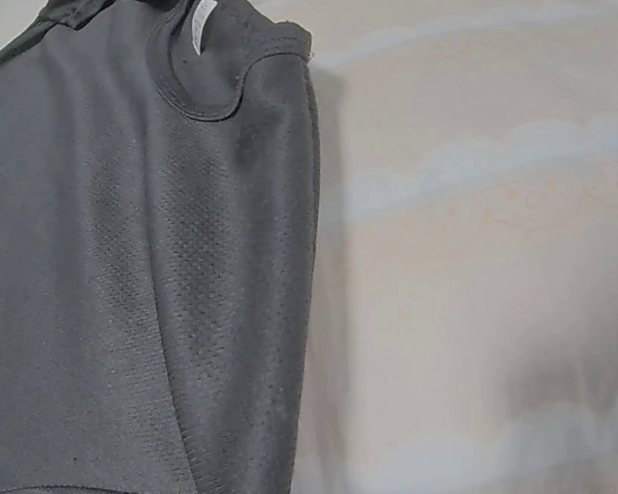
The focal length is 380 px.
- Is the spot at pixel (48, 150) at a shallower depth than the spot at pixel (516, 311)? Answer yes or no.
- No.
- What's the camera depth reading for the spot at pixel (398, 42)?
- Roughly 6.2 inches.
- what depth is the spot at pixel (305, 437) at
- Roughly 3.5 inches.
